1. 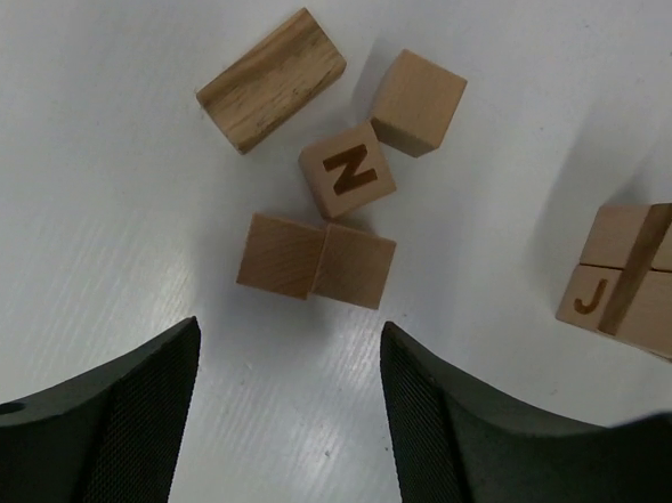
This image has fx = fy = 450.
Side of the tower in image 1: right.
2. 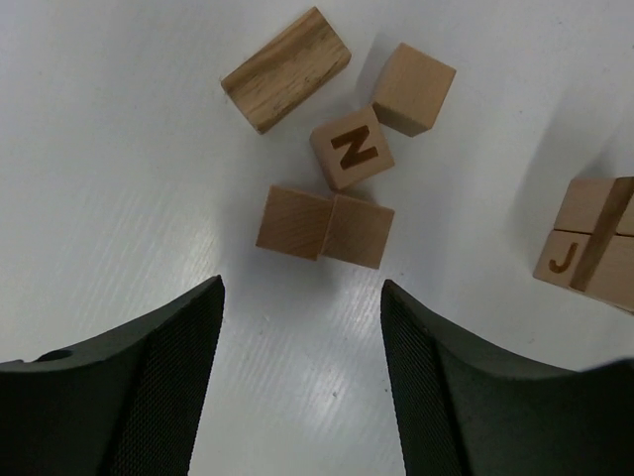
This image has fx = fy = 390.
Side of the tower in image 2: right.
